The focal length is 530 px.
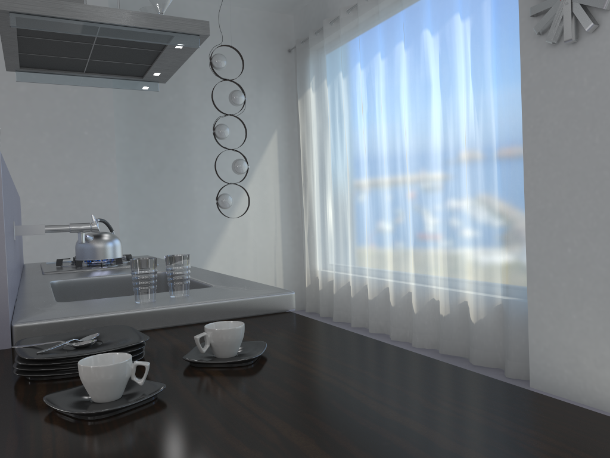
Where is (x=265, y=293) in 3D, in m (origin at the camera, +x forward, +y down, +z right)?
(1.51, 0.18, -0.11)

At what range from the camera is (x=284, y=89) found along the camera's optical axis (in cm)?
621

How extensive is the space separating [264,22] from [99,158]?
272 centimetres

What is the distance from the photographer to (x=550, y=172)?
122 inches

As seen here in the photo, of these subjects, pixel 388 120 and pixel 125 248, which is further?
pixel 125 248

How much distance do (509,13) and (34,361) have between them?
3432 mm

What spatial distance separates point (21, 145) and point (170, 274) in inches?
134

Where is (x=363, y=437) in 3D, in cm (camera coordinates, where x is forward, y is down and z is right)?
(65, 25, 7)

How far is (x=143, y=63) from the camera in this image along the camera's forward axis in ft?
9.99

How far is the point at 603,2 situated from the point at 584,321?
1696 millimetres

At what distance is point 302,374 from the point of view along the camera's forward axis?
91 cm

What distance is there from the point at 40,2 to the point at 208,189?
3580 mm

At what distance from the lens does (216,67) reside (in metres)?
5.12

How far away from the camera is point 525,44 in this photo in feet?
10.6

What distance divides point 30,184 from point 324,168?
9.23 feet

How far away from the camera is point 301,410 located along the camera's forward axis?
2.44ft

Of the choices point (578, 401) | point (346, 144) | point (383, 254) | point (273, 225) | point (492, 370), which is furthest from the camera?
point (273, 225)

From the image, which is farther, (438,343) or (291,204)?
(291,204)

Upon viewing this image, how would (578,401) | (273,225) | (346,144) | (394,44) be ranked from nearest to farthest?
(578,401), (394,44), (346,144), (273,225)

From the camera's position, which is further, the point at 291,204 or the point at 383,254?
the point at 291,204

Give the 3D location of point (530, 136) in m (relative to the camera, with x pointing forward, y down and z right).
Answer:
(3.21, -0.56, 1.37)

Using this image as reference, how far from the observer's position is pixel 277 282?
618 cm

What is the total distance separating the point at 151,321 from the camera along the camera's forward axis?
1.34m
